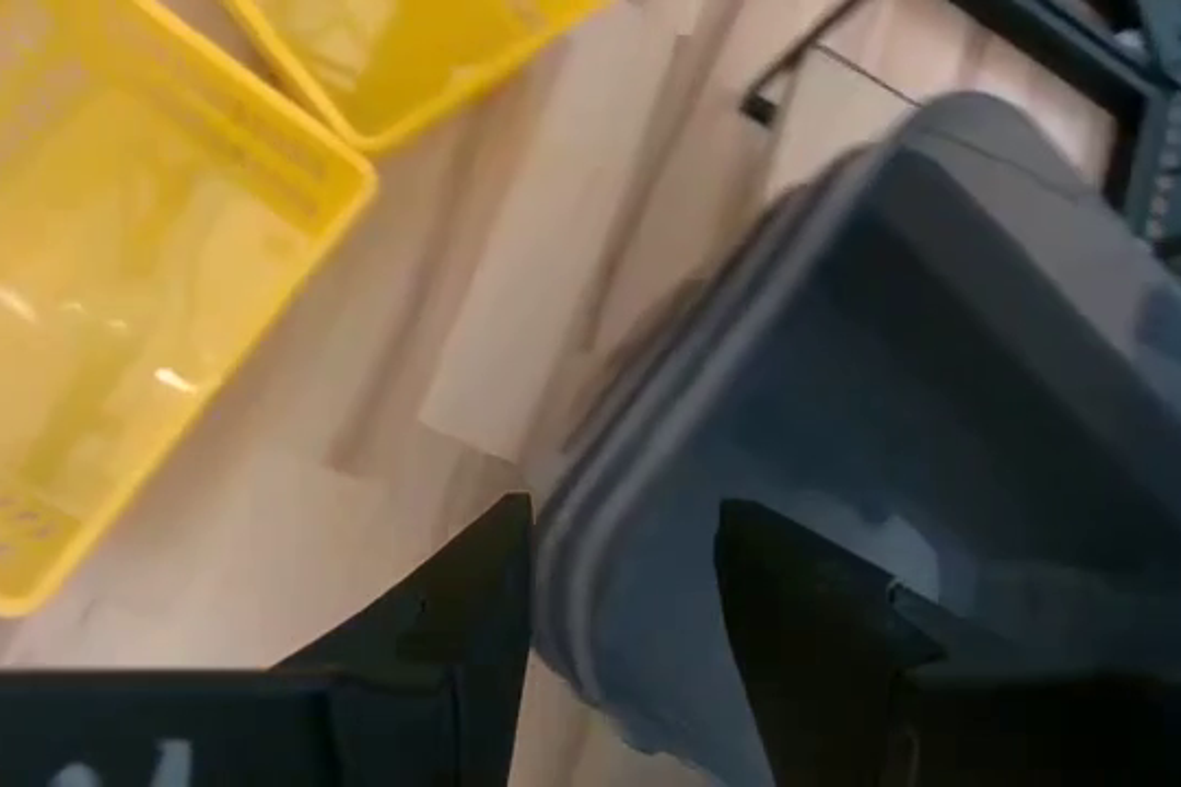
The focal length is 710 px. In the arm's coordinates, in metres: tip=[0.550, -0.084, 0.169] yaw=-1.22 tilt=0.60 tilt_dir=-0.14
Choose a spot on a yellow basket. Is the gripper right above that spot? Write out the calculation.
Yellow basket: pixel (117, 197)
Going straight down, the gripper lands at: (456, 513)
Offset right in the image ~ -0.122 m
Offset up in the image ~ 0.106 m
Image right, in the arm's axes = (cos(yaw), sin(yaw)) = (cos(-1.22), sin(-1.22)) = (0.344, -0.939)
Image up, in the arm's axes = (-sin(yaw), cos(yaw)) = (0.939, 0.344)
Move = offset right * image right + offset up * image up = -0.122 * (0.344, -0.939) + 0.106 * (0.939, 0.344) = (0.058, 0.151) m
New position = tip + move = (0.550, -0.084) + (0.058, 0.151) = (0.608, 0.067) m
Distance to move = sqrt(0.058**2 + 0.151**2) = 0.162 m
Lined up (within 0.02 m)? 0.162 >= 0.02, so no
